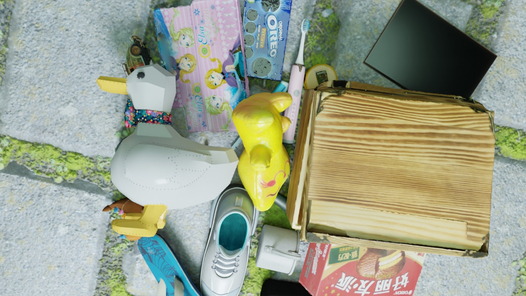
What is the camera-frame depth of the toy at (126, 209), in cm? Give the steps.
Edge pixels: (107, 205), (138, 239)
Physical size parallel to the image plane ≈ 8.4 cm
Apparent size = √((138 - 107)² + (239 - 205)²) = 46 px
Focal length ≈ 380 px
Distance = focal length · physical size / apparent size = 380 · 8.4 / 46 = 69.4 cm
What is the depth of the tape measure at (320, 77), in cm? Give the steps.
Edge pixels: (304, 85), (336, 73)
Physical size parallel to the image plane ≈ 6.3 cm
Apparent size = √((336 - 304)² + (85 - 73)²) = 34 px
Distance = focal length · physical size / apparent size = 380 · 6.3 / 34 = 70.4 cm
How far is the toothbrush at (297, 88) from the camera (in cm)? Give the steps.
Edge pixels: (307, 18), (285, 142)
Physical size parallel to the image plane ≈ 22.7 cm
Apparent size = √((307 - 285)² + (142 - 18)²) = 126 px
Distance = focal length · physical size / apparent size = 380 · 22.7 / 126 = 68.5 cm
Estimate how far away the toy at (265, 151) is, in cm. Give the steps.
Edge pixels: (264, 92), (260, 211)
Physical size parallel to the image plane ≈ 20.0 cm
Apparent size = √((264 - 260)² + (211 - 92)²) = 119 px
Distance = focal length · physical size / apparent size = 380 · 20.0 / 119 = 63.9 cm
